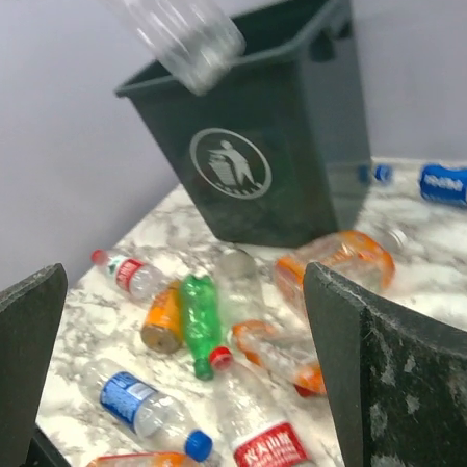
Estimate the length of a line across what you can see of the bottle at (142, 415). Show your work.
Physical size ≈ 5.8 cm
Endpoints: (130, 429), (162, 393)
Size in pixels = √((162 − 130)² + (429 − 393)²) = 48 px
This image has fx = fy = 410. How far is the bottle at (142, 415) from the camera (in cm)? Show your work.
Depth = focal length × physical size ÷ size in pixels = 410 × 5.8 ÷ 48 = 49.5 cm
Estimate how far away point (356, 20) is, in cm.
67.3
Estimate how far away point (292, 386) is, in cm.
50.9
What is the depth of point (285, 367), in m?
0.442
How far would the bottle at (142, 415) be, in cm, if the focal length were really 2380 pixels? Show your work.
Depth = focal length × physical size ÷ size in pixels = 2380 × 5.8 ÷ 48 = 287.6 cm
